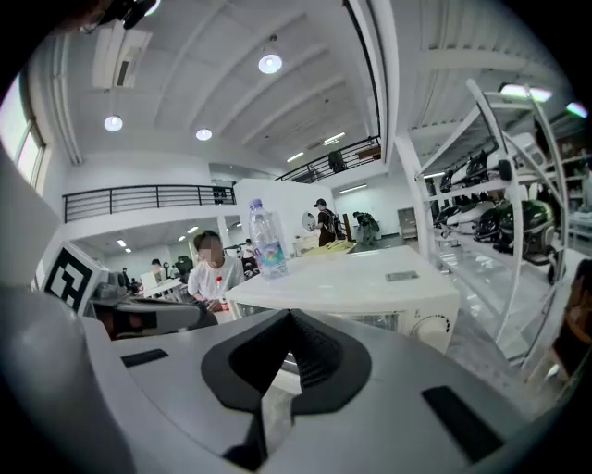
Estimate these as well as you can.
Find the distance between the spot at (260,216) and the camera. Give it in centimeters. No need to be exact. Don't use digits.
Thirty-one centimetres.
Find the distance between the spot at (295,113) and the camera. Give it in centimeters. No need to be exact. Don't use digits.
Three hundred ninety-seven centimetres.
Find the distance between the spot at (276,180) and the camera. Give it in centimeters. No need to be exact. Don't use digits.
Four hundred seven centimetres.
